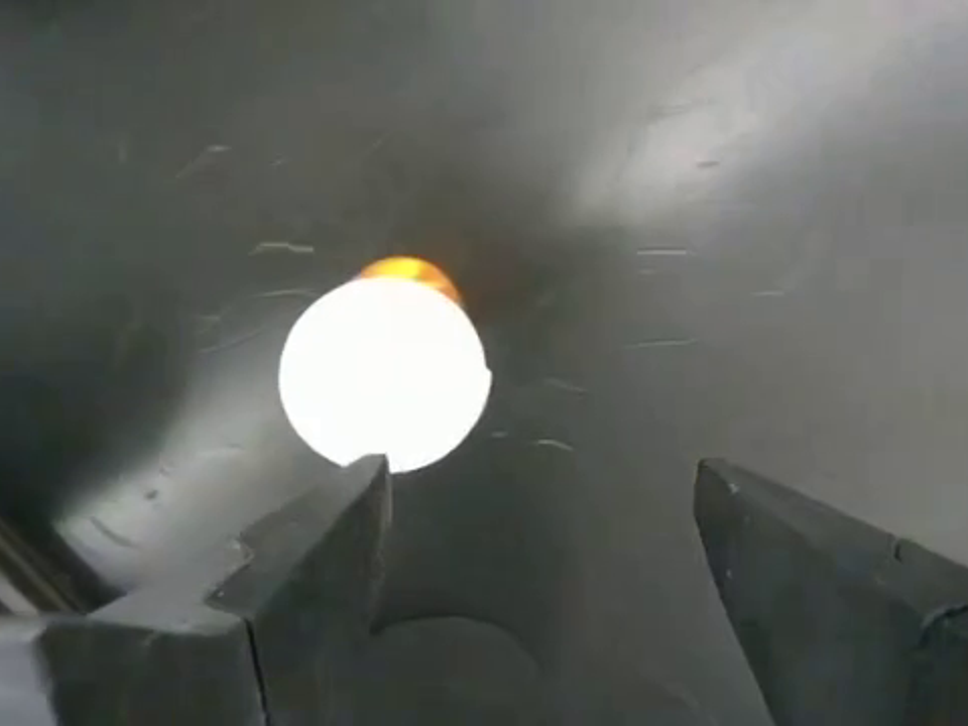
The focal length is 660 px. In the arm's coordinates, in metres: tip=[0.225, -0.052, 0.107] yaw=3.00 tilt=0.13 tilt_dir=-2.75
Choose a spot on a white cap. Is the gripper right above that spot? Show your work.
White cap: at (382, 378)
Spot straight below the gripper: (483, 338)
Gap right in the picture: about -0.028 m
Gap up in the picture: about 0.007 m, ignoring height (the point only appears below the landing spot because of the viewpoint)
Picture right, in the arm's axes = (cos(yaw), sin(yaw)) = (cos(3.00), sin(3.00)) = (-0.990, 0.141)
Picture up, in the arm's axes = (-sin(yaw), cos(yaw)) = (-0.141, -0.990)
Move = gap right * picture right + gap up * picture up = -0.028 * (-0.990, 0.141) + 0.007 * (-0.141, -0.990) = (0.027, -0.011) m
New position = tip + move = (0.225, -0.052) + (0.027, -0.011) = (0.252, -0.063) m
Length of the move = sqrt(0.027^2 + (-0.011)^2) = 0.029 m
Lined up (within 0.02 m)? 0.029 >= 0.02, so no
